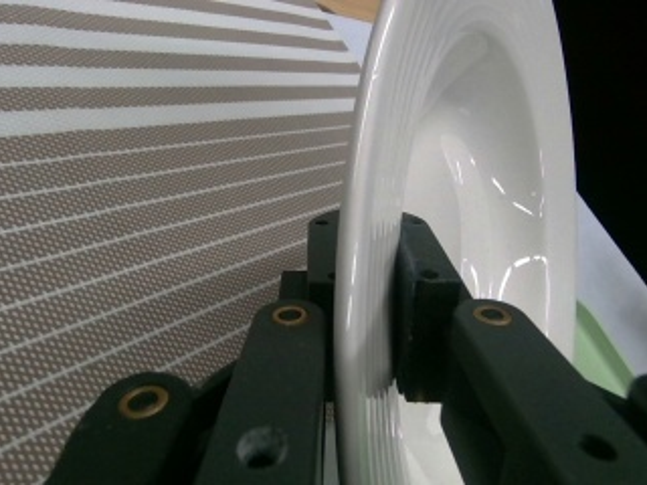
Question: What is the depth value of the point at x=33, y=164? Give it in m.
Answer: 0.159

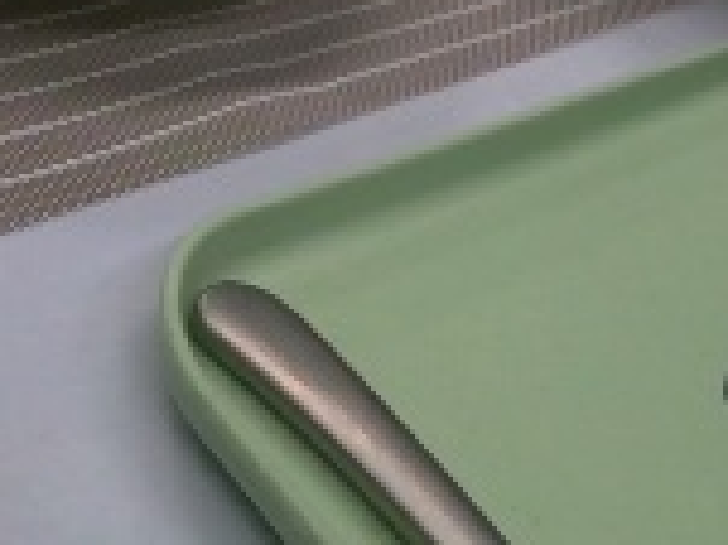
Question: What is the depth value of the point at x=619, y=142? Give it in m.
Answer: 0.276

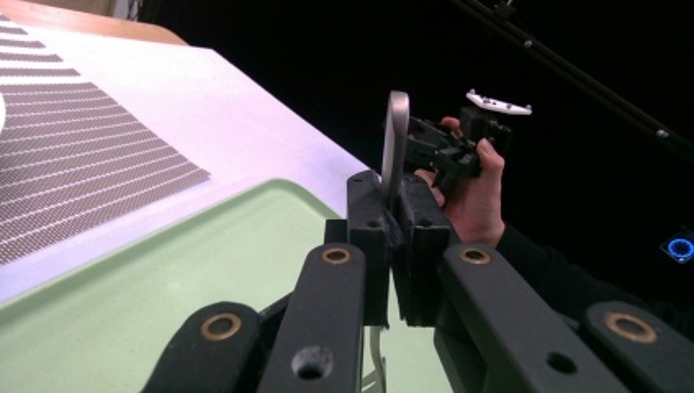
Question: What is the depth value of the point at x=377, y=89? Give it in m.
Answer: 1.112

